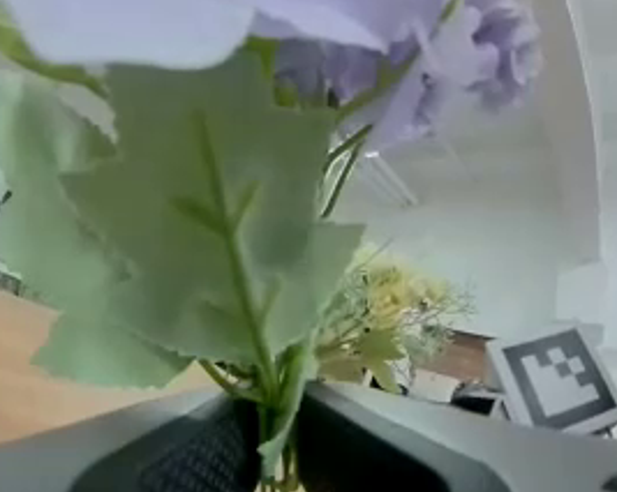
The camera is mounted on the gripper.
what depth is the spot at <560, 278> at
Round it. Tell me briefly.
Answer:
Looks like 2.6m.
Kindly provide the distance between the spot at <560, 278> and the spot at <447, 391>. Round it. Tell me briefly.
Answer:
Approximately 1.3m.
Compare the spot at <581, 93> with the spot at <40, 423>: which one is closer to the camera? Answer in a sentence.
Answer:
The spot at <40, 423> is the nearer one.
Straight-line distance, the spot at <581, 93> to the spot at <590, 222>? Round it. Answer in a sentence.
Answer:
I get 1.2m.
From the camera, how far is the spot at <590, 222>? Round it. Tell me briefly.
Answer:
Approximately 2.0m.
Given 0.27m, is the spot at <109, 398> nearer the camera than that? Reply YES or NO.
Answer:
NO
